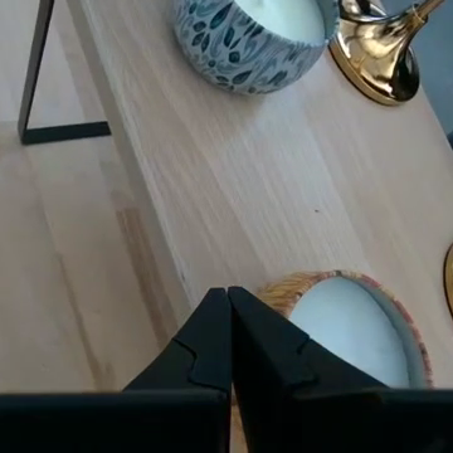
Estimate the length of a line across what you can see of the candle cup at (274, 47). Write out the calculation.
Real span ≈ 5.2 cm
Endpoints: (181, 47), (326, 47)
Apparent span = 326 - 181 = 145 px
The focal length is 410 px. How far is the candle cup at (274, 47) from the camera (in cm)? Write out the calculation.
Distance = focal length · real span / apparent span = 410 · 5.2 / 145 = 14.7 cm
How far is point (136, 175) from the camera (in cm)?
14.1
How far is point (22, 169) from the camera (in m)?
0.271
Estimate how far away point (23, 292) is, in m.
0.249
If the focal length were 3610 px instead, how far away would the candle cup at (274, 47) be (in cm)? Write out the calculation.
Distance = focal length · real span / apparent span = 3610 · 5.2 / 145 = 129.5 cm
